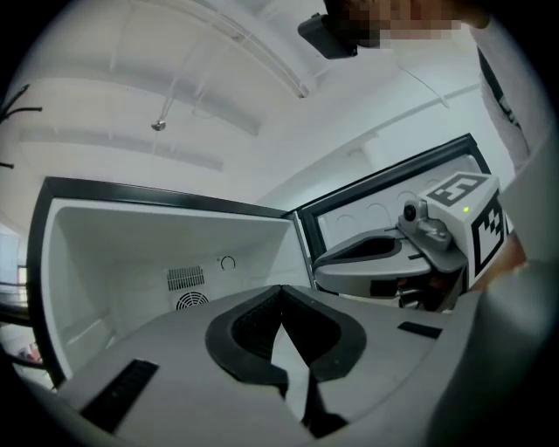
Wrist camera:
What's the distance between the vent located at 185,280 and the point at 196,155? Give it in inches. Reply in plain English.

The Euclidean distance from the vent located at 185,280 to the point at 196,155 measures 155.9 inches.

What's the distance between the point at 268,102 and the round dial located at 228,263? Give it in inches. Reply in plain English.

The Euclidean distance from the point at 268,102 to the round dial located at 228,263 measures 131.9 inches.

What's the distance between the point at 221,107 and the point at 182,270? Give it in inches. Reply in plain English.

The Euclidean distance from the point at 221,107 to the point at 182,270 measures 128.2 inches.

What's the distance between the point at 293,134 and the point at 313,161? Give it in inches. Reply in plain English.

The Euclidean distance from the point at 293,134 to the point at 313,161 measures 31.8 inches.

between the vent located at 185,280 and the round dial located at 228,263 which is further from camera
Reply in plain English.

Looking at the vent located at 185,280 and the round dial located at 228,263, the one further back is the round dial.

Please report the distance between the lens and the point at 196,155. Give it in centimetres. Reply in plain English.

Measured from the camera, the point at 196,155 is 300.0 centimetres away.

